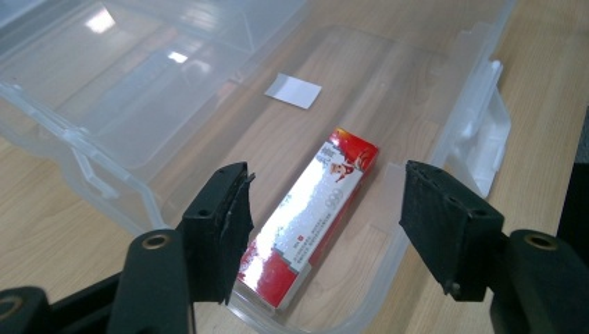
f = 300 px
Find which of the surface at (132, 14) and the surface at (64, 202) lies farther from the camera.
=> The surface at (132, 14) is more distant.
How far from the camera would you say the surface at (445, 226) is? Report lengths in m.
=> 0.08 m, roughly.
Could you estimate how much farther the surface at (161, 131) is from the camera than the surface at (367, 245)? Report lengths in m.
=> Roughly 0.08 m.
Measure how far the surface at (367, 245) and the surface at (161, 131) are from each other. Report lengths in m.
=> It's about 0.23 m.
